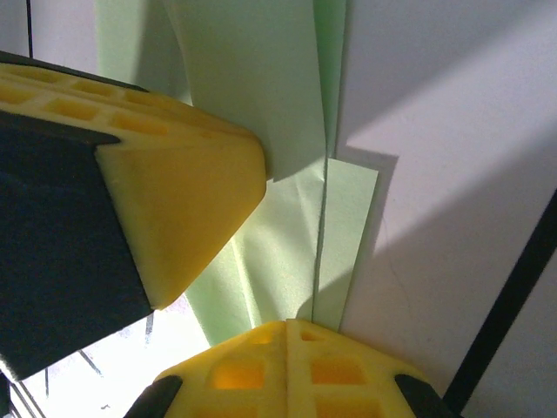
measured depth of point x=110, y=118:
2.7 inches
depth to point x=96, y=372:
7.1 inches
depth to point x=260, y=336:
3.2 inches
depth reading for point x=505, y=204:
2.4 inches
